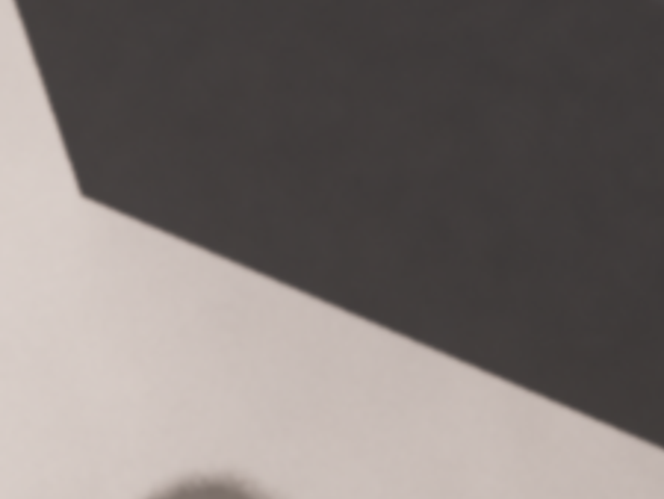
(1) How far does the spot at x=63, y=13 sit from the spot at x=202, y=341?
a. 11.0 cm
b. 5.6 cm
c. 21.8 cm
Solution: b. 5.6 cm
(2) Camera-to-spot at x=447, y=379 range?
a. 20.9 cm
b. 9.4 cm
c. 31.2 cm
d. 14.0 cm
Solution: d. 14.0 cm
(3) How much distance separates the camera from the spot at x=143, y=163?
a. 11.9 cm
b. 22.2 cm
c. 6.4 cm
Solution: a. 11.9 cm
